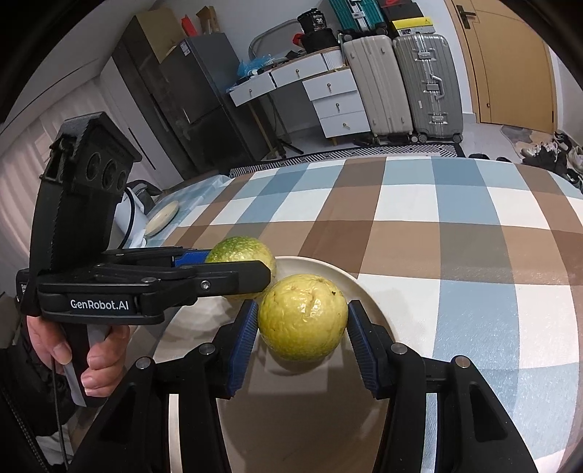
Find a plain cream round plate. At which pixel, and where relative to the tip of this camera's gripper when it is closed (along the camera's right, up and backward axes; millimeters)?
(368, 291), offset (40, 12, -2)

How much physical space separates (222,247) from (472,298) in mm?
181

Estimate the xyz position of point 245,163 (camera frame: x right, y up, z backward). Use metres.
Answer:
(-0.526, 0.835, -1.938)

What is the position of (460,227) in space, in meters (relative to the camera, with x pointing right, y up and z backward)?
(0.142, 0.022, -0.163)

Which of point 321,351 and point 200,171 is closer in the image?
point 321,351

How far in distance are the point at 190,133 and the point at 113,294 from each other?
243.9 cm

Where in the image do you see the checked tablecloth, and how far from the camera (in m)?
(437,226), 0.175 m

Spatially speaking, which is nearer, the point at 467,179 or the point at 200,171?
the point at 467,179

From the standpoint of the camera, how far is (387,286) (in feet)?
0.519

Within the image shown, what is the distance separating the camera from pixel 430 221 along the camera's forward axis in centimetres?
18.2

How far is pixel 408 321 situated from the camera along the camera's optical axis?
13.3 cm

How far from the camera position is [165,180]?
2.714 m

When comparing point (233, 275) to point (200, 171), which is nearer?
point (233, 275)

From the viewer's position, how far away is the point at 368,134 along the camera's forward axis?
1377mm

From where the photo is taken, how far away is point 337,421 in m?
0.101

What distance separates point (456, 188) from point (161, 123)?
2.873 m

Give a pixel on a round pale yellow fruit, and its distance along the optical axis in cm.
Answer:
(302, 322), 9.8 cm

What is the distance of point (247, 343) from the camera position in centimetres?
8.9

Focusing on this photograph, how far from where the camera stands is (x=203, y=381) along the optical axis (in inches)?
2.19

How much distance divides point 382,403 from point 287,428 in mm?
61
